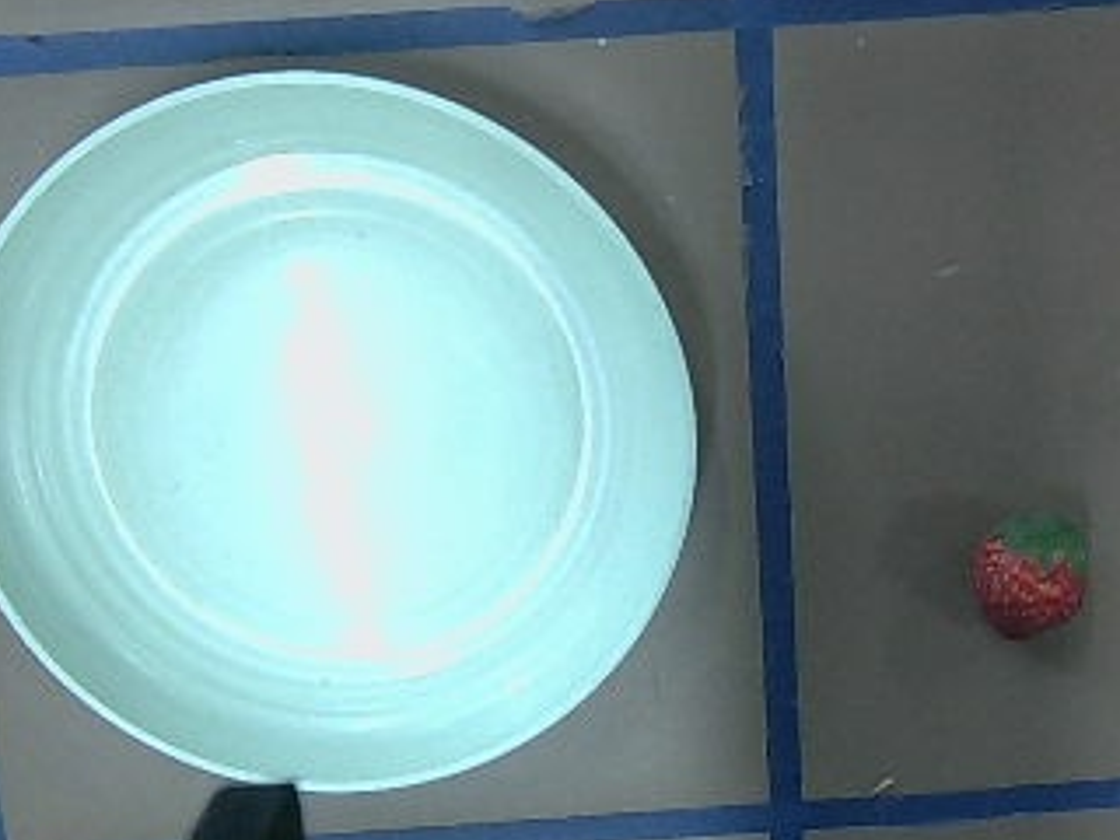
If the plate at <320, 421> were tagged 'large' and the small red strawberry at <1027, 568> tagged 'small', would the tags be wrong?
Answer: no
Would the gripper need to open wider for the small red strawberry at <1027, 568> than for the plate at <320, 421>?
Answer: no
